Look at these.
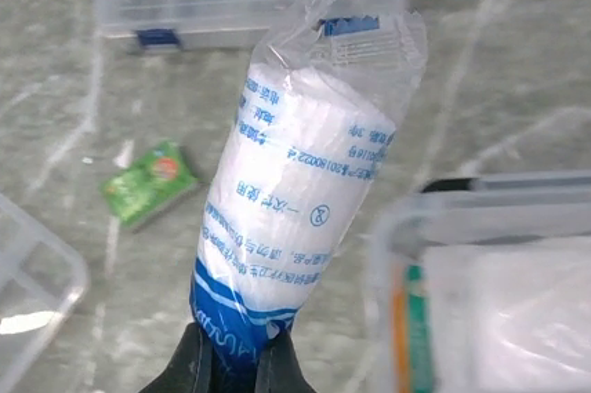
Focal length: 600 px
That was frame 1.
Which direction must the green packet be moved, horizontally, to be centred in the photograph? right
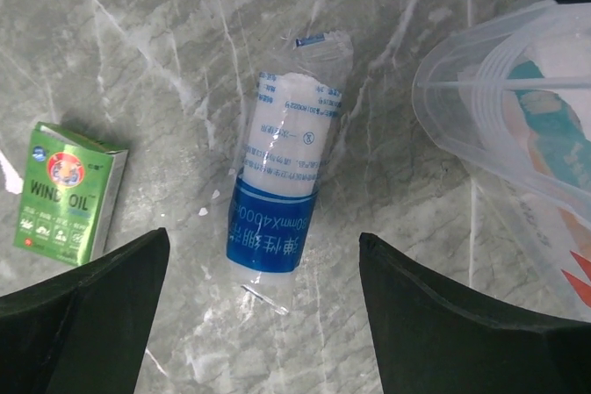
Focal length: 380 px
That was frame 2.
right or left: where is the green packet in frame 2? left
